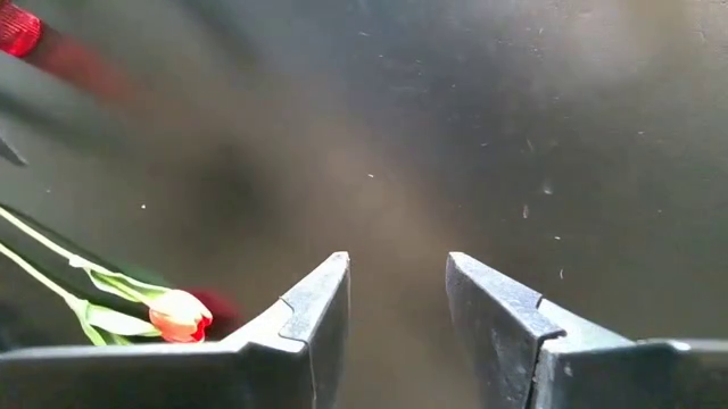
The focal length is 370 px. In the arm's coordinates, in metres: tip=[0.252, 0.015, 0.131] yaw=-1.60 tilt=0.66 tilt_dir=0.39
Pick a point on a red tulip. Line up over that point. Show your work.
Red tulip: at (180, 316)
Spot straight below the gripper: (452, 281)
Offset right in the image: about -0.187 m
Offset up in the image: about -0.023 m
Image right, in the arm's axes = (cos(yaw), sin(yaw)) = (cos(-1.60), sin(-1.60)) = (-0.029, -1.000)
Image up, in the arm's axes = (-sin(yaw), cos(yaw)) = (1.000, -0.029)
Move = offset right * image right + offset up * image up = -0.187 * (-0.029, -1.000) + (-0.023) * (1.000, -0.029) = (-0.018, 0.188) m
Target = tip + move = (0.252, 0.015) + (-0.018, 0.188) = (0.234, 0.203) m
Distance to move = sqrt((-0.018)^2 + 0.188^2) = 0.189 m
Lined up to begin with (within 0.02 m)? 0.189 >= 0.02, so no
